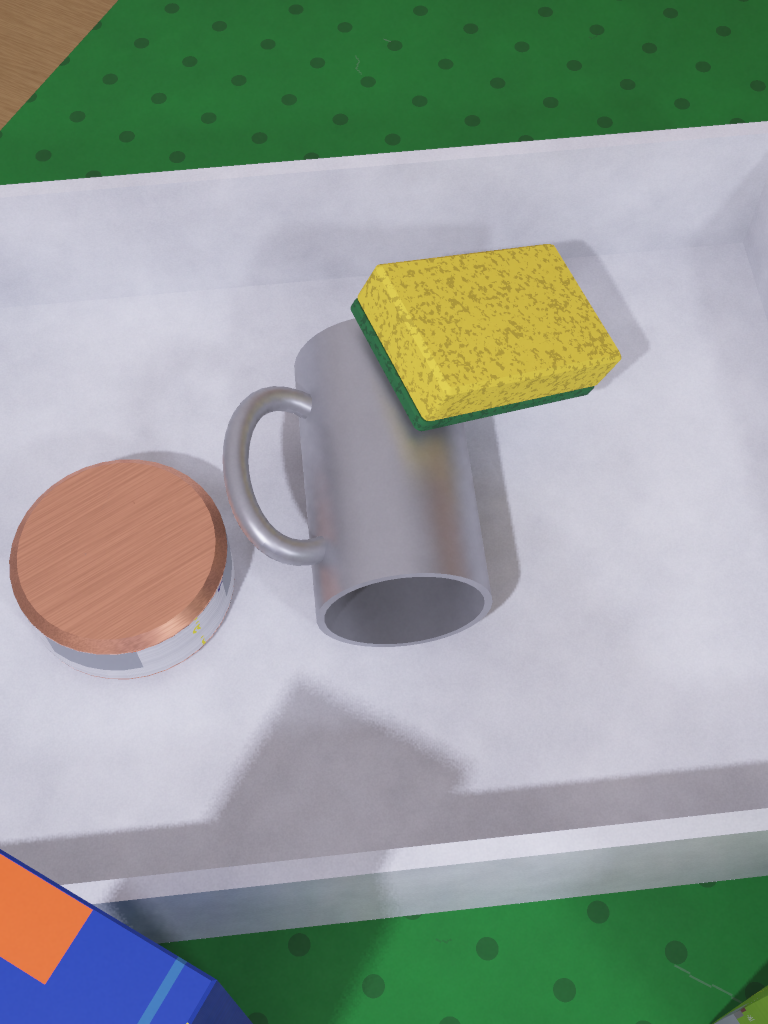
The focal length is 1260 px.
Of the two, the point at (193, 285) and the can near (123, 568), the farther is the point at (193, 285).
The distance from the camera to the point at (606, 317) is 0.585 meters.
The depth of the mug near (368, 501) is 0.465 meters.
